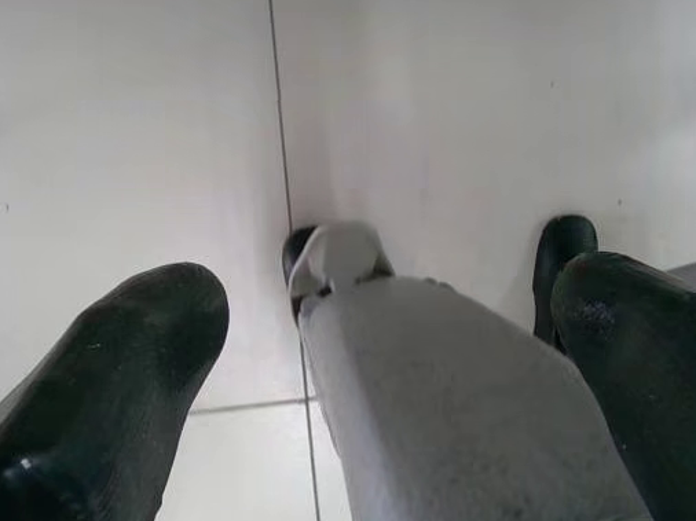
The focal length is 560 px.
Prompt: What's the as-the-crow-flies distance from the surface at column 515, row 220 to the surface at column 450, row 226? Reply in plain English.
Response: Somewhere around 7.5cm.

Prompt: In this image, which is closer: the surface at column 182, row 366 or the surface at column 315, row 165? Reply in plain English.
Response: The surface at column 182, row 366 is closer.

Prompt: From the viewpoint of this shot, is the surface at column 471, row 205 under 42cm away?
Response: Nope.

Prompt: Estimate the real-world distance between the surface at column 471, row 205 and the surface at column 568, row 68. Reply in plain English.
Response: They're about 19.4cm apart.

Prompt: So how far away from us is the surface at column 402, row 355 in this picture? Reply in plain English.
Response: Estimated at 15.1cm.

Prompt: How far does the camera sit from the surface at column 515, row 220? Reply in plain English.
Response: The depth is 62.6cm.

